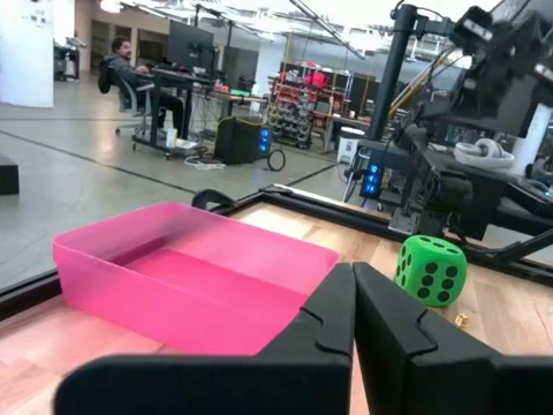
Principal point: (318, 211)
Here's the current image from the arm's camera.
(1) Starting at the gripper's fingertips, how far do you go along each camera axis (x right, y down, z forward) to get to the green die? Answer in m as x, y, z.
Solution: (0.141, 0.062, 0.392)
